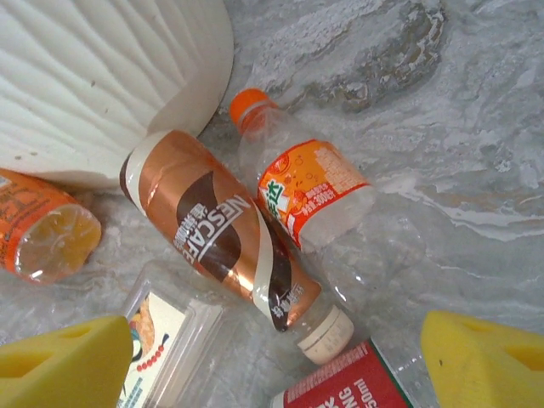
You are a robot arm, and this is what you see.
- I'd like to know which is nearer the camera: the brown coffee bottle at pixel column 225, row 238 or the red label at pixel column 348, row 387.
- The red label
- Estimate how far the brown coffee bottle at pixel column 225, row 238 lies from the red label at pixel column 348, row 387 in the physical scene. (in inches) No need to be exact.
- Approx. 4 inches
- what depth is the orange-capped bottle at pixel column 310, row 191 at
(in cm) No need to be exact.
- Approx. 17 centimetres
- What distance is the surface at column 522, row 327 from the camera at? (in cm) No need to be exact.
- Approx. 19 centimetres
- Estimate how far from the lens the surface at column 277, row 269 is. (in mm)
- Approx. 180 millimetres
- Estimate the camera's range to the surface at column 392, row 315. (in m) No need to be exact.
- Approx. 0.20 metres
